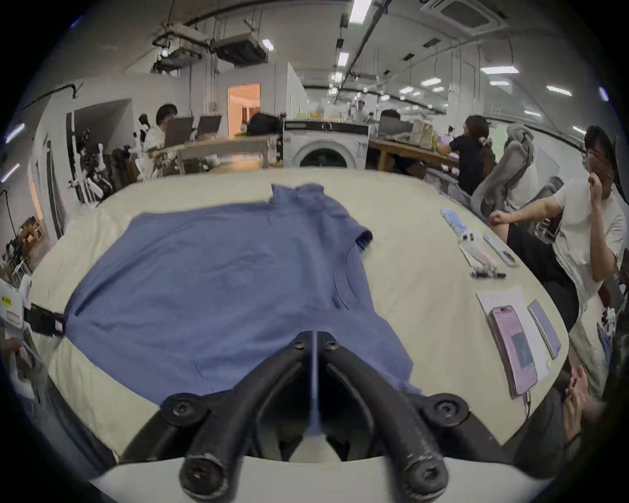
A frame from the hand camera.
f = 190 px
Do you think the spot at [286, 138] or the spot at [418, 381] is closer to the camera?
The spot at [418, 381]

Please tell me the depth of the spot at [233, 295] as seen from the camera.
239 millimetres

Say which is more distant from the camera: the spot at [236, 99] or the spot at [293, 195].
The spot at [236, 99]

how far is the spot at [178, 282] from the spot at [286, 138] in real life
1178 millimetres

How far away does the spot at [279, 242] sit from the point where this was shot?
345 millimetres

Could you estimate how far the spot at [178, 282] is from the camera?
245 millimetres

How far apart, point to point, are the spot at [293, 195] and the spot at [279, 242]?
166 millimetres

